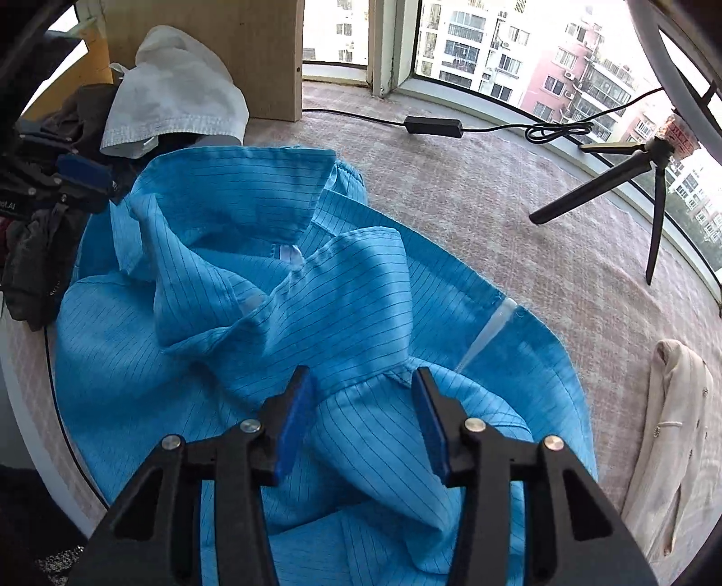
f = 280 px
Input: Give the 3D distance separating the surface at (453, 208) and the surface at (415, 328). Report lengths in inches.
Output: 5.0 inches
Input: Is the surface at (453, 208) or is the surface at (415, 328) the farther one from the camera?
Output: the surface at (453, 208)
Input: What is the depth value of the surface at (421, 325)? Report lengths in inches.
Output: 7.3 inches
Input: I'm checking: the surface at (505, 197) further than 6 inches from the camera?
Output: yes
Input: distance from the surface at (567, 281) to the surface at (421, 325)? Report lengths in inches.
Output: 6.4 inches
